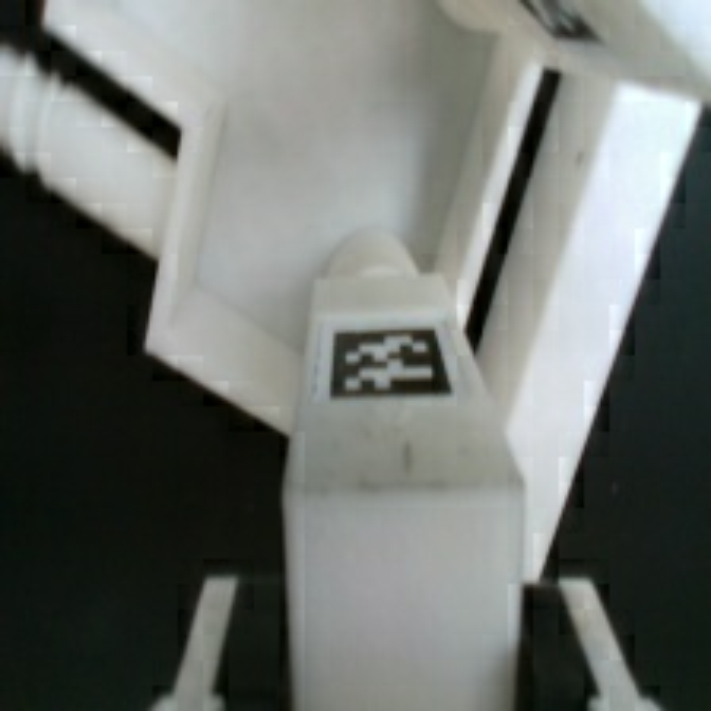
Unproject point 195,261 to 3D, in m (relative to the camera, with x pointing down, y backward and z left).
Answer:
(-0.014, -0.145, 0.048)

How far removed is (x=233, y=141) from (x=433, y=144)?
57 mm

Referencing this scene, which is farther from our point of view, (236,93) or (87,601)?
(87,601)

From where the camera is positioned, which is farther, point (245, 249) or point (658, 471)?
point (658, 471)

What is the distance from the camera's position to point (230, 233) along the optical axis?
146 millimetres

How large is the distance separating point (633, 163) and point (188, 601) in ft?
0.490

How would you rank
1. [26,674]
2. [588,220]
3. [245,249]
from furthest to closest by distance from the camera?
[26,674]
[245,249]
[588,220]

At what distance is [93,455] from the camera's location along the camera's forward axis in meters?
0.155

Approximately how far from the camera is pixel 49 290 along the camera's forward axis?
146mm

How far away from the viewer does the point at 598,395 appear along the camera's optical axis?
13.3 centimetres

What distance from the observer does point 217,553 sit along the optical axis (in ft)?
0.537

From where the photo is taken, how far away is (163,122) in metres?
0.138

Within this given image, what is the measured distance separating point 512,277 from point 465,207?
0.061 feet

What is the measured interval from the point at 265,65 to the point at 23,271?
77 mm

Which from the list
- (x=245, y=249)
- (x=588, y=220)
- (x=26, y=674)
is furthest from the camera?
(x=26, y=674)

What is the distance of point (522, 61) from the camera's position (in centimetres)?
12.3

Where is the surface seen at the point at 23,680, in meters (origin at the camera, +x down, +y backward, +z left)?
(0.063, -0.169, 0.114)

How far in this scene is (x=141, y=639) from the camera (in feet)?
0.551

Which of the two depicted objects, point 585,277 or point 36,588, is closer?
point 585,277

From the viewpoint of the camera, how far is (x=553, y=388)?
132mm

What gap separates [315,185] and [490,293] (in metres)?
0.056

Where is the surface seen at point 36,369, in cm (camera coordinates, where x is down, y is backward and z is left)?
(0.3, -15.0, 9.6)

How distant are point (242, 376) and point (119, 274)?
1.69 inches
